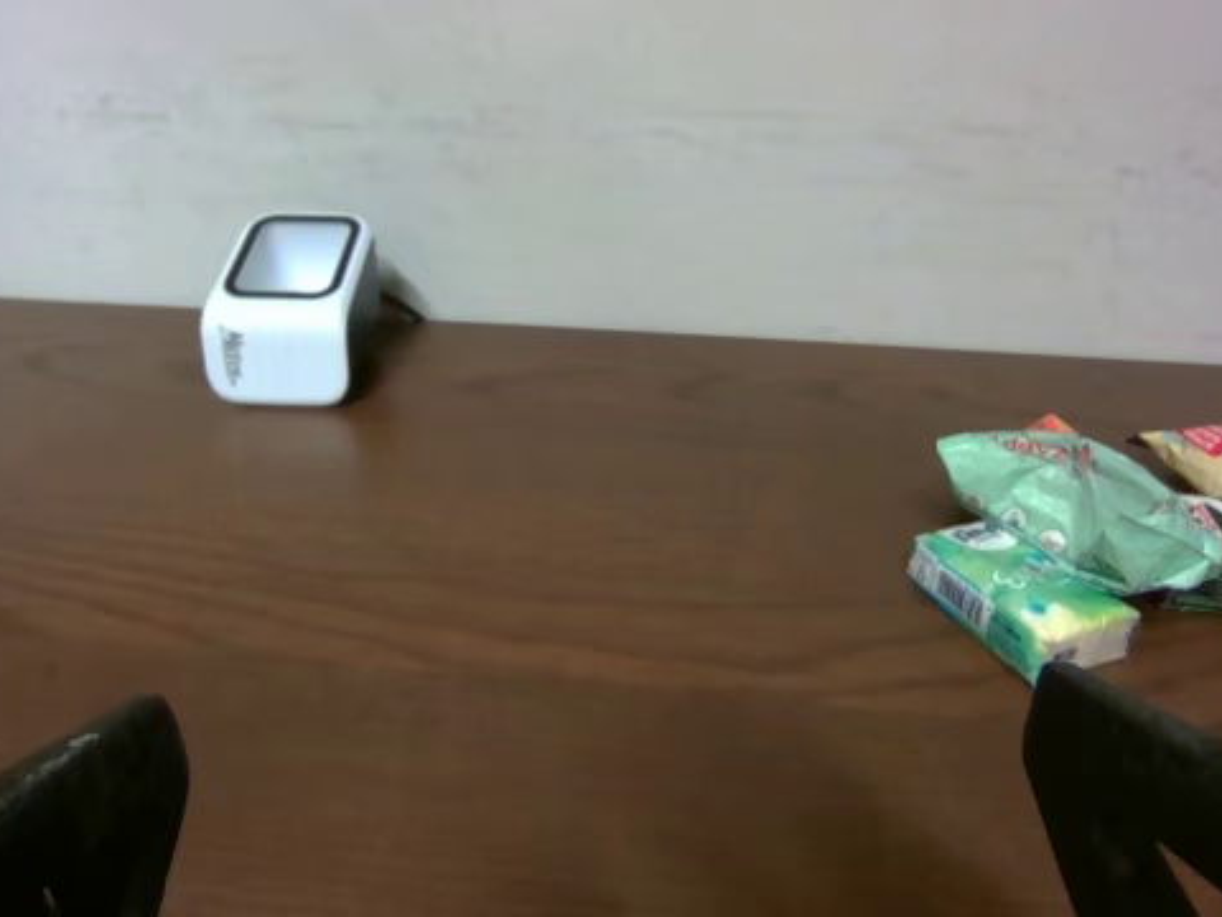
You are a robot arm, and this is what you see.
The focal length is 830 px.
Input: Test: the teal packet at (1037, 480) width greater than 11 cm?
Output: Nope
Input: From the camera, how far is the teal packet at (1037, 480)?
Output: 34.9 cm
